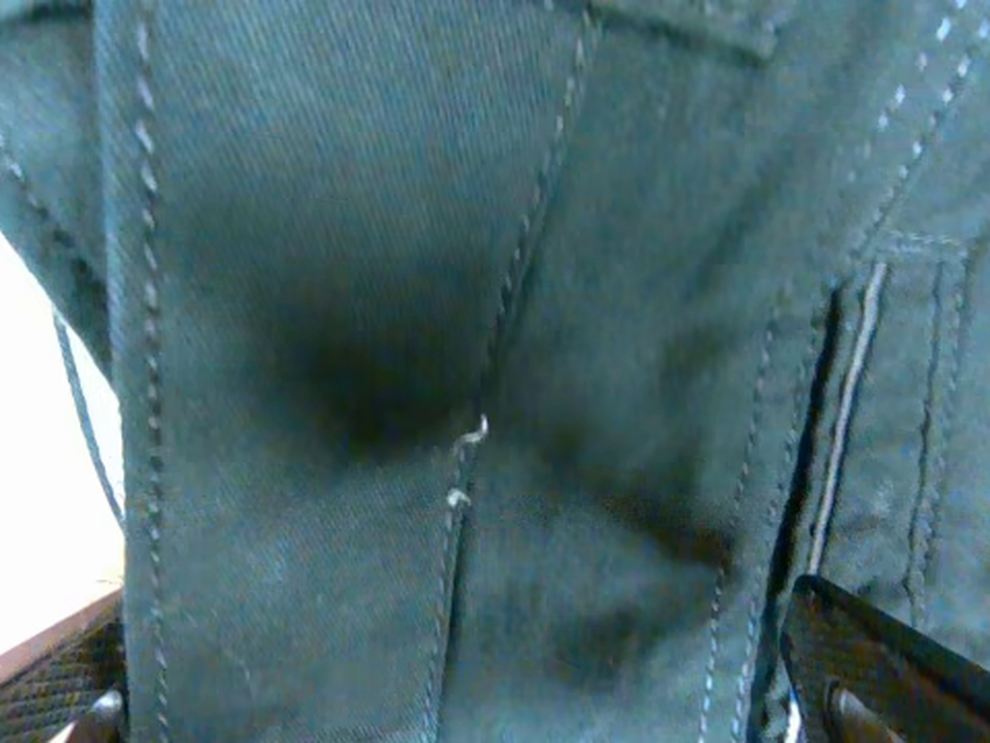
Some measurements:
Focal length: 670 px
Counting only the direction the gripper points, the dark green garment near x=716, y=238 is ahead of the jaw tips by 0.9 inches.
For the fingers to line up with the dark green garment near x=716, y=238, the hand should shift 1.3 inches right.
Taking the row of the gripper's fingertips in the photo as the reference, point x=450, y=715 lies below it.
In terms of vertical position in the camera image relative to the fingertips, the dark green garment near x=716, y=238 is further up.
